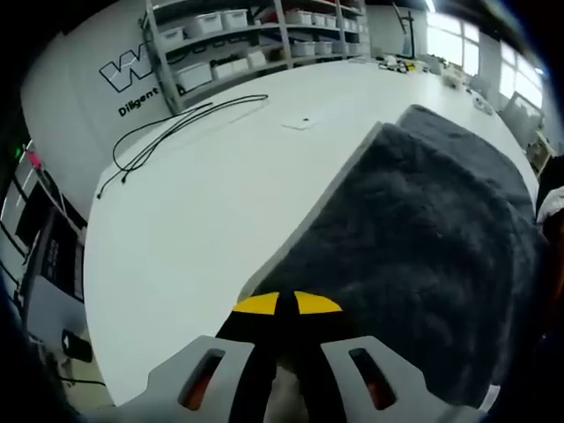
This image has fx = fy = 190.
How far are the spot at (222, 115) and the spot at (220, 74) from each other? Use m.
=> 1.919
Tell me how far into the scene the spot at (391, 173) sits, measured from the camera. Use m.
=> 0.143
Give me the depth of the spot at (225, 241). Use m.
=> 0.166
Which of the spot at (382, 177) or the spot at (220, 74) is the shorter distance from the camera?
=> spot at (382, 177)
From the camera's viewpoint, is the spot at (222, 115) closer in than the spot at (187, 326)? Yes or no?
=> no
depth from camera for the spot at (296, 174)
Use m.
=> 0.209
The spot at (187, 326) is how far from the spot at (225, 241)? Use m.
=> 0.086
